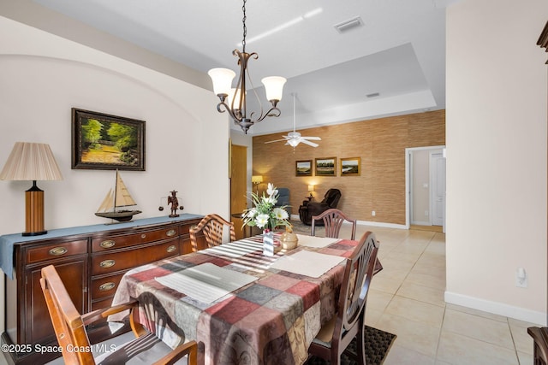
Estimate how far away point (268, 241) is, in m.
1.86
